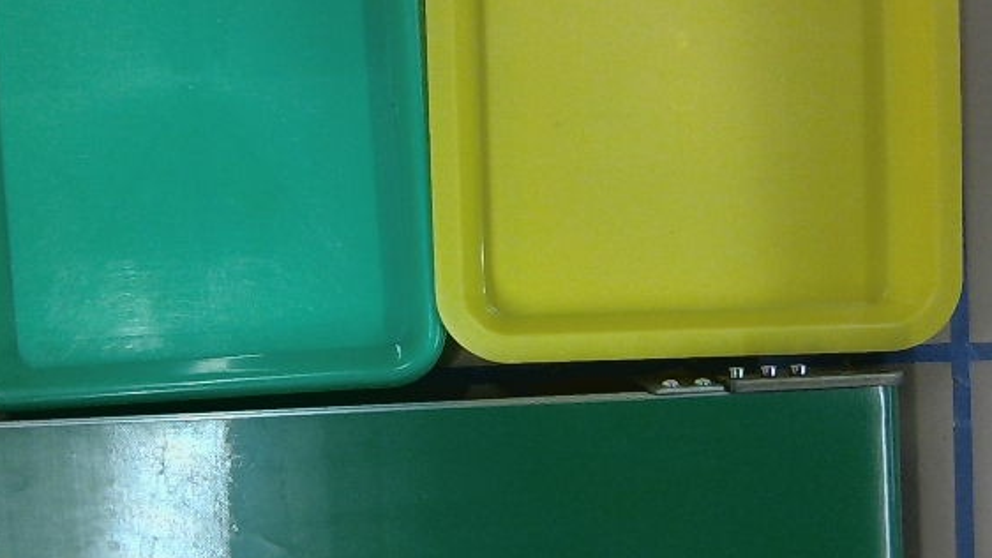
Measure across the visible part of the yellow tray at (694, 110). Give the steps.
Actual size ≈ 26.3 cm
Opposite edges: (433, 135), (959, 135)
Size in the image = 959 - 433 = 526 px
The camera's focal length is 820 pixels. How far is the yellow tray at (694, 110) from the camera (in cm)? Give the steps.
Depth = focal length × actual size / size in the image = 820 × 26.3 / 526 = 41.0 cm
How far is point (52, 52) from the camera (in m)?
0.433
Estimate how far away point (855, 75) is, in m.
0.433
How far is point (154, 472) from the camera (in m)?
0.376
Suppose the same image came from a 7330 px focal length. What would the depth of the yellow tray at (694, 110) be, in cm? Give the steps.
Depth = focal length × actual size / size in the image = 7330 × 26.3 / 526 = 366.5 cm
